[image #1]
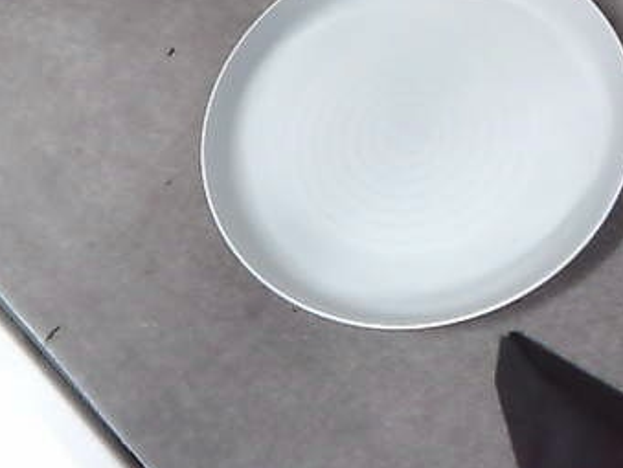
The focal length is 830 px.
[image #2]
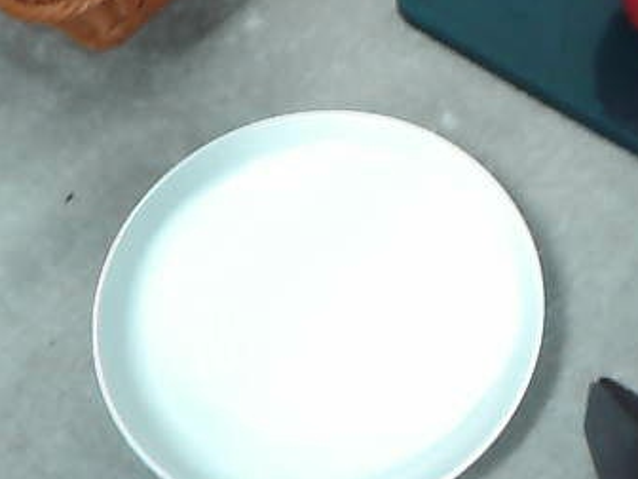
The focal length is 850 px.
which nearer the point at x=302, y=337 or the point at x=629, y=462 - The point at x=629, y=462.
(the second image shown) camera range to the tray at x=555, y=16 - 0.425 m.
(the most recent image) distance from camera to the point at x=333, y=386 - 0.350 m.
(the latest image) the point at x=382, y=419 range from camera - 0.341 m.
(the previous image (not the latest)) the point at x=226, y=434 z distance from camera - 0.358 m.
